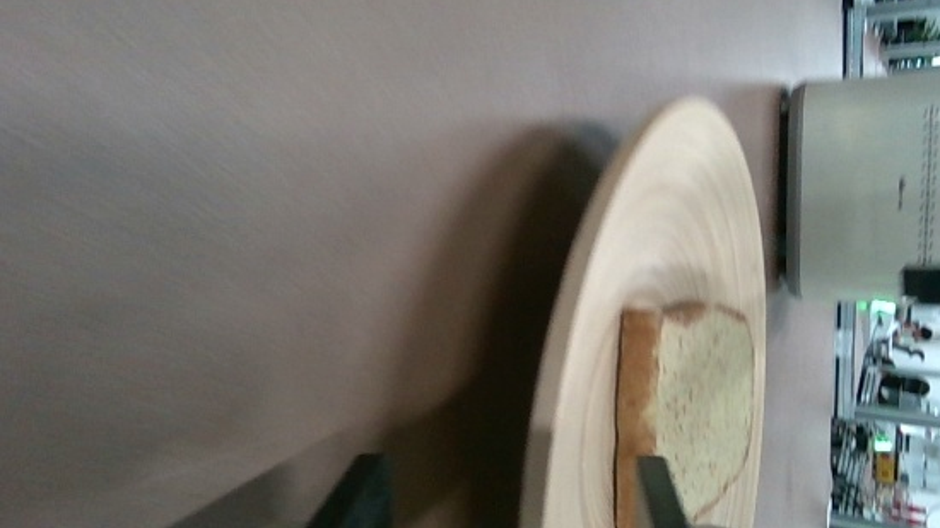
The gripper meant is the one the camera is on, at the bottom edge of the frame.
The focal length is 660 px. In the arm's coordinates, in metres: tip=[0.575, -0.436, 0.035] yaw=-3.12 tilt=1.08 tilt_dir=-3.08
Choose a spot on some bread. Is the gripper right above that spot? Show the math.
Bread: pixel (686, 352)
Where the gripper would land: (383, 484)
Offset right in the image ≈ 0.173 m
Offset up in the image ≈ 0.009 m
Image right, in the arm's axes = (cos(yaw), sin(yaw)) = (cos(-3.12), sin(-3.12)) = (-1.000, -0.022)
Image up, in the arm's axes = (-sin(yaw), cos(yaw)) = (0.022, -1.000)
Move = offset right × image right + offset up × image up = 0.173 × (-1.000, -0.022) + 0.009 × (0.022, -1.000) = (-0.173, -0.013) m
New position = tip + move = (0.575, -0.436) + (-0.173, -0.013) = (0.402, -0.449) m
Distance to move = √((-0.173)² + (-0.013)²) = 0.173 m
Lined up (within 0.02 m)? 0.173 ≥ 0.02, so no
